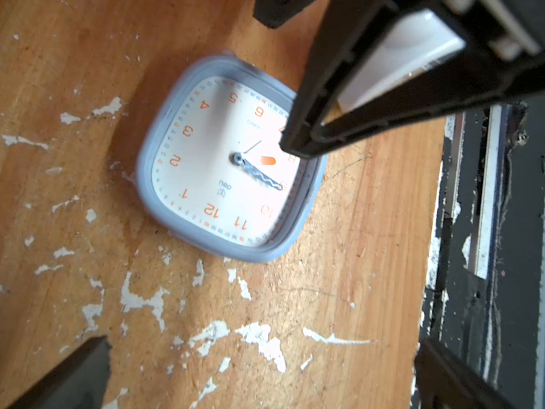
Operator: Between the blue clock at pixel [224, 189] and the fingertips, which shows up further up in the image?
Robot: The blue clock at pixel [224, 189].
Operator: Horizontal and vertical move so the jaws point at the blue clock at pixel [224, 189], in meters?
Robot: 0.018 m left; 0.006 m up.
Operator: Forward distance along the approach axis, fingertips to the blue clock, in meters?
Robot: 0.085 m.
